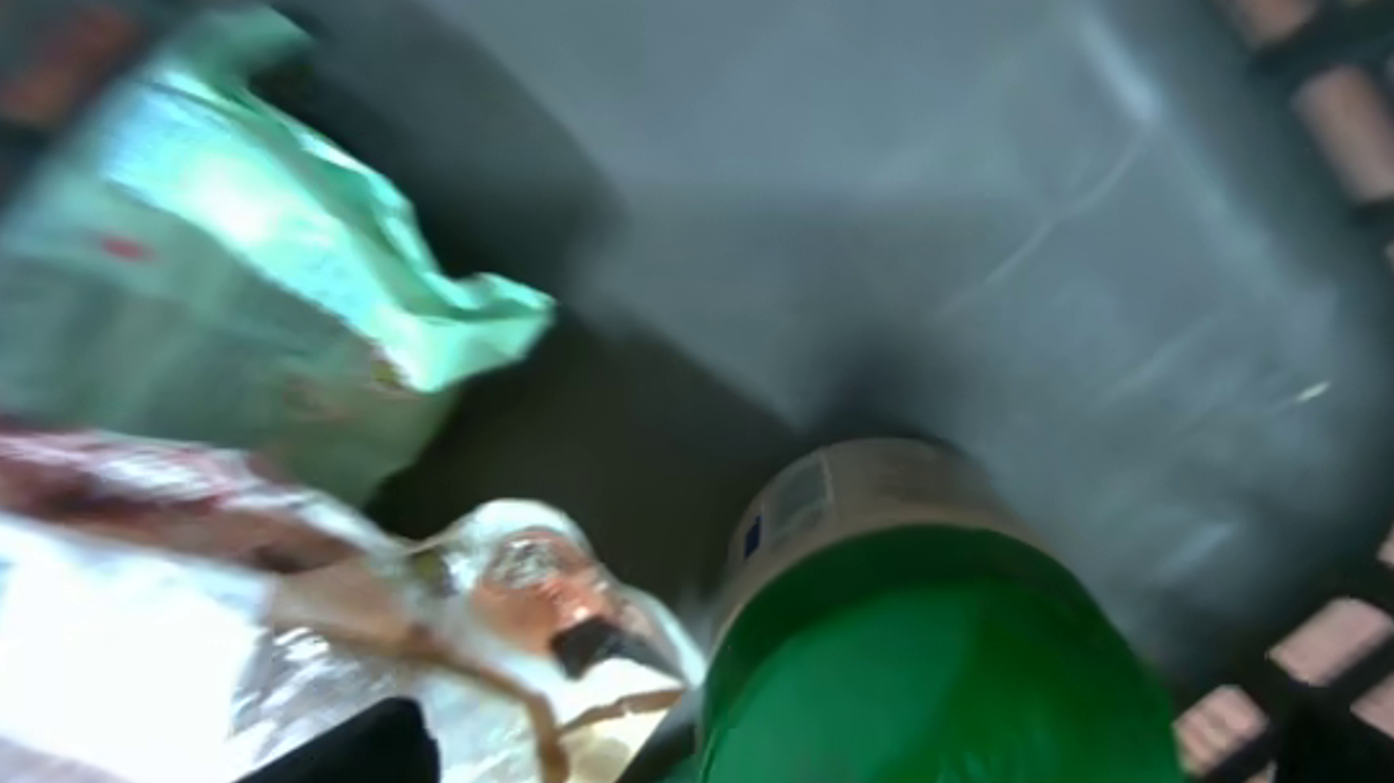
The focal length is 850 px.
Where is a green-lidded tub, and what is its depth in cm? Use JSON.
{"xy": [941, 745], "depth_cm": 10.4}
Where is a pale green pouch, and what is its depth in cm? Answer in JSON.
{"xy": [218, 242], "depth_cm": 13.9}
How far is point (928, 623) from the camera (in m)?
0.104
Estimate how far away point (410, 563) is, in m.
0.145
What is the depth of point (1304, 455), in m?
0.187
